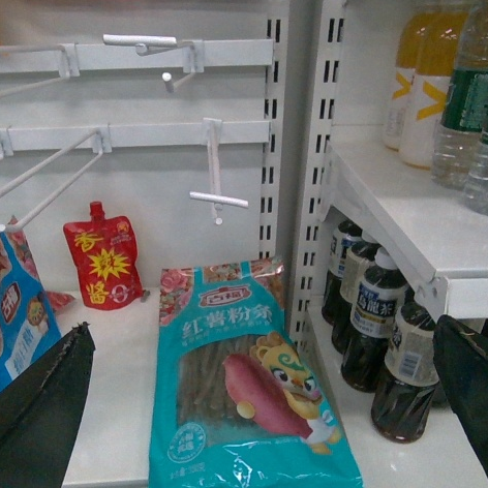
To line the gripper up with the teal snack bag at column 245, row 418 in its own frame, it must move twenty-nine centimetres down.
